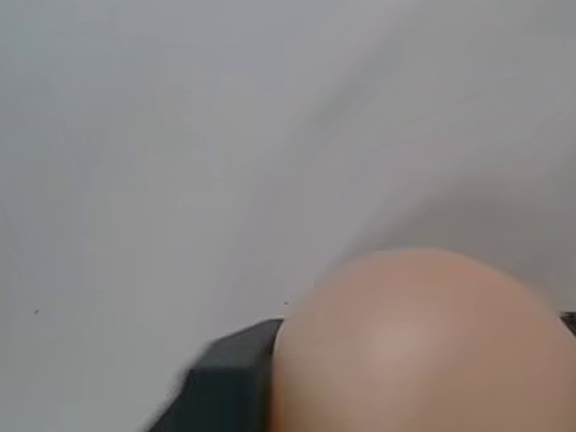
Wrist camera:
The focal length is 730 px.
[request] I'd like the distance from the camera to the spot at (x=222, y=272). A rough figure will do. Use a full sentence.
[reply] The spot at (x=222, y=272) is at a depth of 12 centimetres.
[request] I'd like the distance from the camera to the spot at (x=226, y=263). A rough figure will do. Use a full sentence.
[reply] The spot at (x=226, y=263) is at a depth of 12 centimetres.
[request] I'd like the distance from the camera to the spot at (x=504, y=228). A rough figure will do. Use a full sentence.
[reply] The spot at (x=504, y=228) is at a depth of 11 centimetres.
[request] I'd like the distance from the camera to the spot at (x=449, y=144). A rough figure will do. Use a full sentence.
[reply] The spot at (x=449, y=144) is at a depth of 12 centimetres.
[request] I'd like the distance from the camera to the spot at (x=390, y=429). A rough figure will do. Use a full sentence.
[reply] The spot at (x=390, y=429) is at a depth of 7 centimetres.
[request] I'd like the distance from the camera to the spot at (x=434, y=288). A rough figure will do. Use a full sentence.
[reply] The spot at (x=434, y=288) is at a depth of 8 centimetres.
